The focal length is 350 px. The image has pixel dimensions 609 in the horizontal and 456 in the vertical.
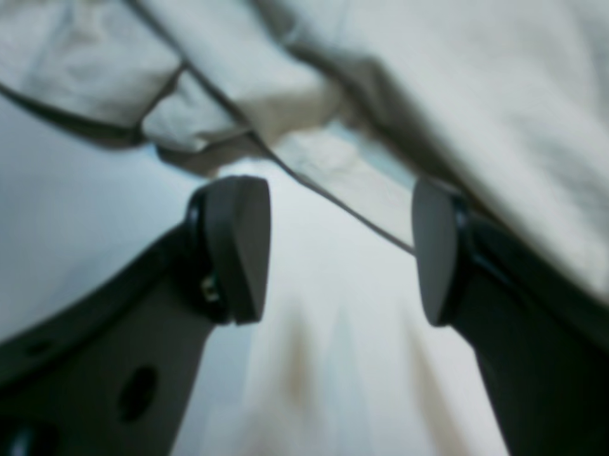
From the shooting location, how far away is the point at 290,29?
21.3 centimetres

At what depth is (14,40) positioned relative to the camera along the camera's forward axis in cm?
19.9

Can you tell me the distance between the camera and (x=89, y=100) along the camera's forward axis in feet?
0.641

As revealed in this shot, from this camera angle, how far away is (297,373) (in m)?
0.179

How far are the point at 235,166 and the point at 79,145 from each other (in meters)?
0.079

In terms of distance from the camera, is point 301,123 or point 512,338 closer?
point 512,338

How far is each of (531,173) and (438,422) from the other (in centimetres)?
15.9

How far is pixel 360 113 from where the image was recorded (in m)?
0.212

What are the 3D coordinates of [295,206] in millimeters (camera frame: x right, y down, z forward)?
(-4, -12, 196)

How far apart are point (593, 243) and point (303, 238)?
0.182m

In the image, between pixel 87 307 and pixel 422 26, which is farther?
pixel 422 26

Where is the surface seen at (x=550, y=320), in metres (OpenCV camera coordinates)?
(0.042, 0.016, 0.055)

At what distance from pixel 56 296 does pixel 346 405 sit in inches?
5.95

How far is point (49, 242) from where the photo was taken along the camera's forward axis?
18.2 centimetres

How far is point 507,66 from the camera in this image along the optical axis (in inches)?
8.81

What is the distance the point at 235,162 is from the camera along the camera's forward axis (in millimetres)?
199

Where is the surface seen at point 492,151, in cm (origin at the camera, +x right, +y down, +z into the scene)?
(11.7, -4.8, 20.5)

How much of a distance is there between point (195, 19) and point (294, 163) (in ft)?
0.345

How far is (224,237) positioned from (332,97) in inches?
6.13

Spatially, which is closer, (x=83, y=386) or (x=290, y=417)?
(x=83, y=386)

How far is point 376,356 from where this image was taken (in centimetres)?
18.3
